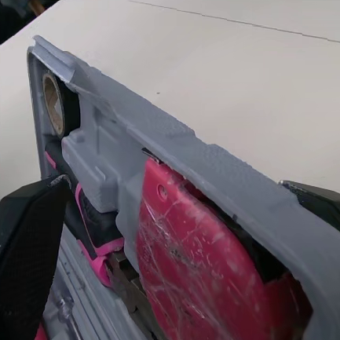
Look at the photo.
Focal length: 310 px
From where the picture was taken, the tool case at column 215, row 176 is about 67mm away.
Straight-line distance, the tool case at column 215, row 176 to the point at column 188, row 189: 8mm.
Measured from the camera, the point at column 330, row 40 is 265mm away.
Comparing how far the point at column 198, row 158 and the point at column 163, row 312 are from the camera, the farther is the point at column 163, row 312.
